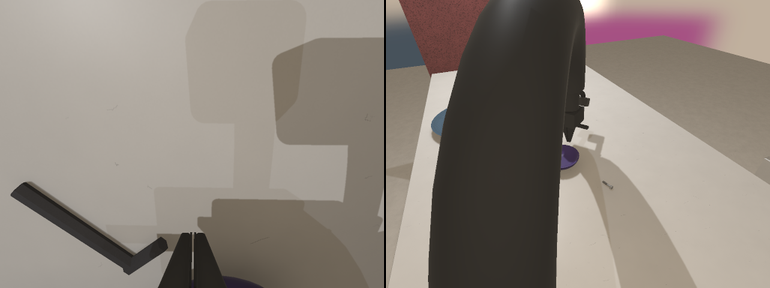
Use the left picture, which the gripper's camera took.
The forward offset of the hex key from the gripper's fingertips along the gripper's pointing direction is 0.4 in.
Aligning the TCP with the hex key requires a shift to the left.
